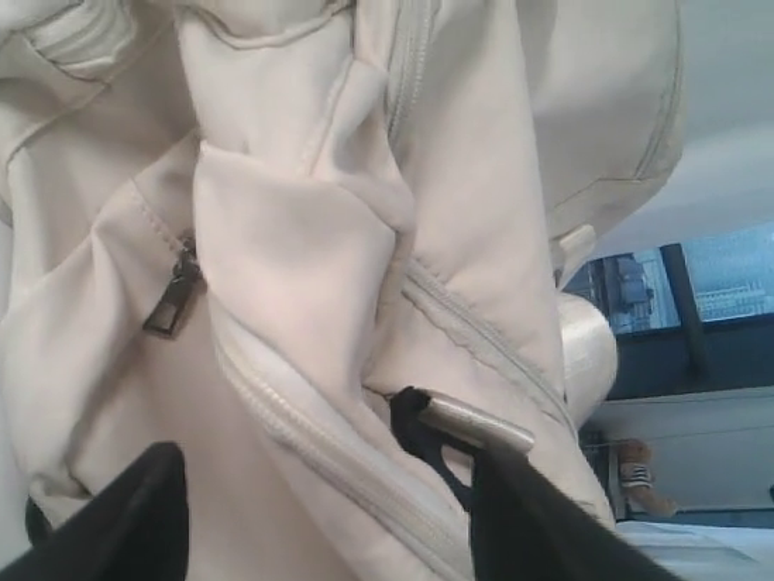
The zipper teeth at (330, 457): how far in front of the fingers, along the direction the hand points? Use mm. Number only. 22
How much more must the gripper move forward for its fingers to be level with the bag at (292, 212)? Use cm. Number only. 4.0
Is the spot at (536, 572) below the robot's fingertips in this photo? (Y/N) Y.
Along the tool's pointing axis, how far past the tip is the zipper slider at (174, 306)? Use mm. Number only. 123
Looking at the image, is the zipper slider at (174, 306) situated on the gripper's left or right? left
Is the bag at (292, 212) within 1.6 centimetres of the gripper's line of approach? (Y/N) N.
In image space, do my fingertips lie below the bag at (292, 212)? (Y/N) Y.
